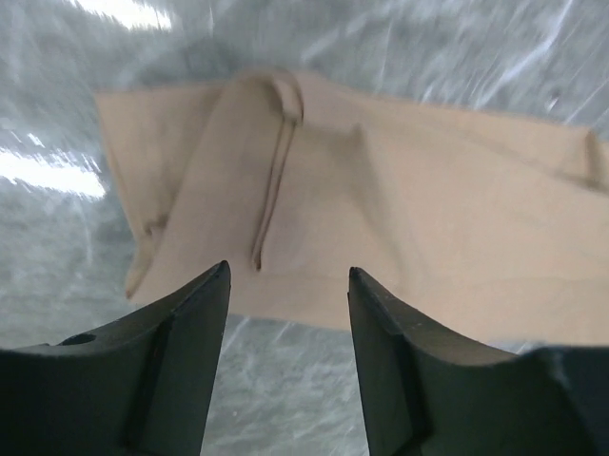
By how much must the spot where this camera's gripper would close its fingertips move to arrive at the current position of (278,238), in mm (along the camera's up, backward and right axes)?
(12, -84, -10)

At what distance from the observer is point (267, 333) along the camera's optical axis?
261 mm

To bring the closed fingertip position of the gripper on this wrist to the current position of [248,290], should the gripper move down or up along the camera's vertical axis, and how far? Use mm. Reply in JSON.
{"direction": "down", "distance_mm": 21}

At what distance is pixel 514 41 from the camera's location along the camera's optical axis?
0.24 meters

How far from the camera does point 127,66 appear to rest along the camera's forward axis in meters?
0.17

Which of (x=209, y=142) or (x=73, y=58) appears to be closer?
(x=73, y=58)

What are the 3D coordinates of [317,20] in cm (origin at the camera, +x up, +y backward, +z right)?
(10.9, -19.1, 0.7)

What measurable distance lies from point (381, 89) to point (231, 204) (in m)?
0.11

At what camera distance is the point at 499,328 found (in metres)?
0.36

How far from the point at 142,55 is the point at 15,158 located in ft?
0.24

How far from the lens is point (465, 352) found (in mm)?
67

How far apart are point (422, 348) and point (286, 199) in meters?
0.16

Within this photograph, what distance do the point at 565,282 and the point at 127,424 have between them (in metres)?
0.42

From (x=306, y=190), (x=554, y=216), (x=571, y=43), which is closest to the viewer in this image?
(x=306, y=190)

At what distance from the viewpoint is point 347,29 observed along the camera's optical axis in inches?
7.81

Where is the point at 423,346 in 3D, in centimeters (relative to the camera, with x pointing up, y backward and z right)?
(-2.2, -7.2, 2.3)

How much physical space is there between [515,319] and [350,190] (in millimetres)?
245

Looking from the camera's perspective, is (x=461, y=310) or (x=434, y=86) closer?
(x=434, y=86)

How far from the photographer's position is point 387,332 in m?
0.08

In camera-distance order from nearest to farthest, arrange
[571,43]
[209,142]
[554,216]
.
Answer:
[209,142] < [571,43] < [554,216]

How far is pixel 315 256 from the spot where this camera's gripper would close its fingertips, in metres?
0.10

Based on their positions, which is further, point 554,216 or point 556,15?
point 554,216

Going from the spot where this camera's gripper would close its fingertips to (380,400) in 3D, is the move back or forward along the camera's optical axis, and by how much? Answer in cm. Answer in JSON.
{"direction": "back", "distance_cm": 6.1}

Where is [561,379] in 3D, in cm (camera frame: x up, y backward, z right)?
(-1.3, -3.2, 2.3)

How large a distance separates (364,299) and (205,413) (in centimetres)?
6.1

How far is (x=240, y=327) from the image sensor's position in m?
0.25

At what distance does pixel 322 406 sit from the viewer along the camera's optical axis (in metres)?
0.31
